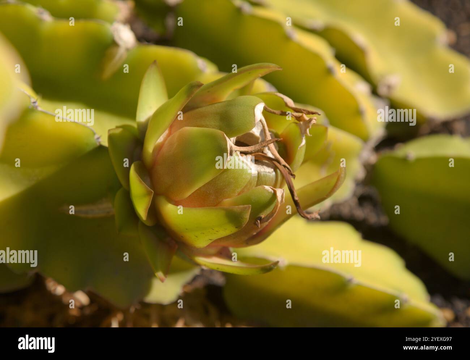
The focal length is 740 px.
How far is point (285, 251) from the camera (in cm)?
37.2
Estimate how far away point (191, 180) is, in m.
0.283
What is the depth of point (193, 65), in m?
0.342
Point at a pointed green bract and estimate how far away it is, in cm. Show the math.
Position in the image: (200, 221)
Opposite edges: (159, 218), (246, 222)
Size in pixels = √((246 − 159)² + (222 − 218)²) = 87 px
Physical size ≈ 3.3 cm
Distance from the camera = focal length × physical size ÷ size in pixels = 740 × 3.3 ÷ 87 = 28.1 cm
